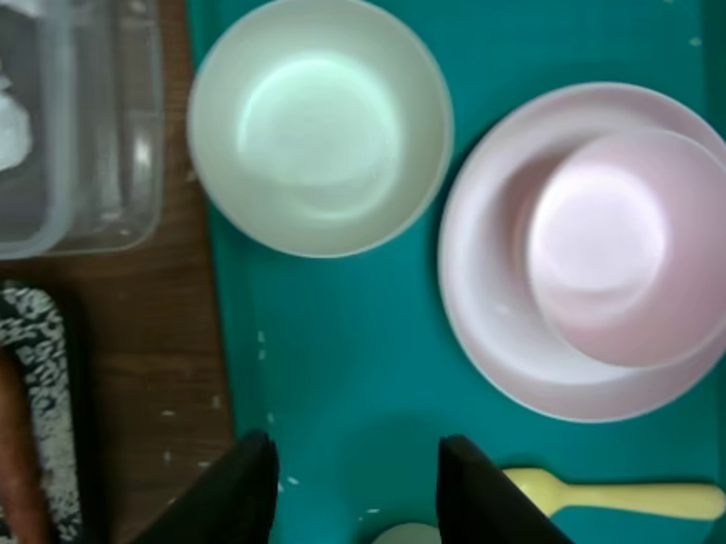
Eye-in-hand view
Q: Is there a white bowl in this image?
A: Yes
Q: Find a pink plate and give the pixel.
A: (491, 313)
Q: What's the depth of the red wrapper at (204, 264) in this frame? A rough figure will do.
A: This image doesn't seem to have a red wrapper in it.
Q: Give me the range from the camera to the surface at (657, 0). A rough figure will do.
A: Around 12 inches
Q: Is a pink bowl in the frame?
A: Yes
